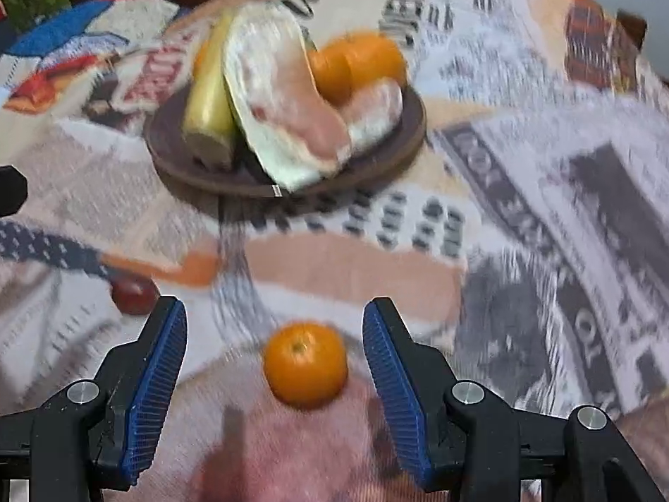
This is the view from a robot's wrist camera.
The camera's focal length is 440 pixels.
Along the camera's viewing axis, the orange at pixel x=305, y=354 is 15.9cm out.
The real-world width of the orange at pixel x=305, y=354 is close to 3.3cm.
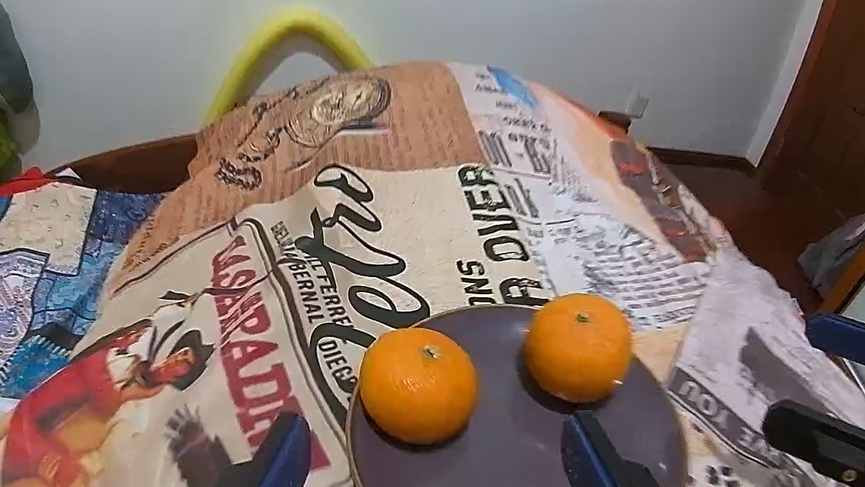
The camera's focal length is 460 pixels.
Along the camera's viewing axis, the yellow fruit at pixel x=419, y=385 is 22.3cm out.
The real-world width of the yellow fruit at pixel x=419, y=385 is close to 6.1cm.
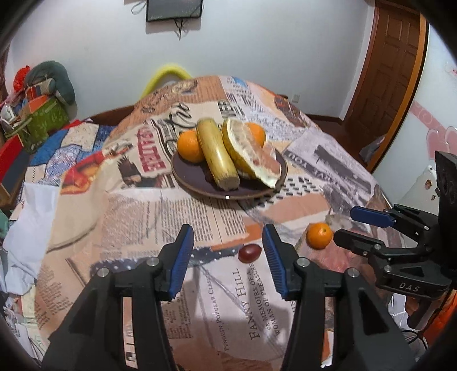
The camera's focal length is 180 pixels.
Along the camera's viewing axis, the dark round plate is 26.6cm out.
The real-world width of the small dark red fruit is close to 2.7cm.
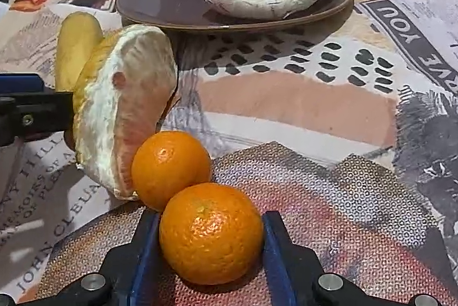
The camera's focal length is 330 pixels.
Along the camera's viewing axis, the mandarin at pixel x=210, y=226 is 10.0cm out.
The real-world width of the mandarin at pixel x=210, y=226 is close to 3.5cm.
